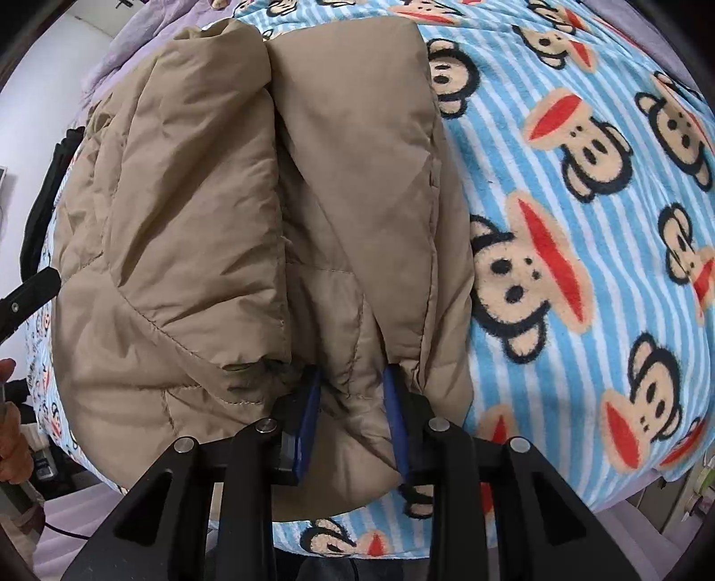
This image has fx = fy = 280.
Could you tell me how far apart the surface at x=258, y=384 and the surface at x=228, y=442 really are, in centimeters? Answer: Approximately 2.1 centimeters.
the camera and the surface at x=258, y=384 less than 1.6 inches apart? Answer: Nope.
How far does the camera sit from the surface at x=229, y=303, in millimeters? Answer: I'd estimate 72 millimeters.
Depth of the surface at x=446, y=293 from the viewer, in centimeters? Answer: 9.8 centimeters or so.
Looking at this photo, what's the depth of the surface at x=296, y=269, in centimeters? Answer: The depth is 9.8 centimeters.
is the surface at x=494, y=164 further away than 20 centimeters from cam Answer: Nope.
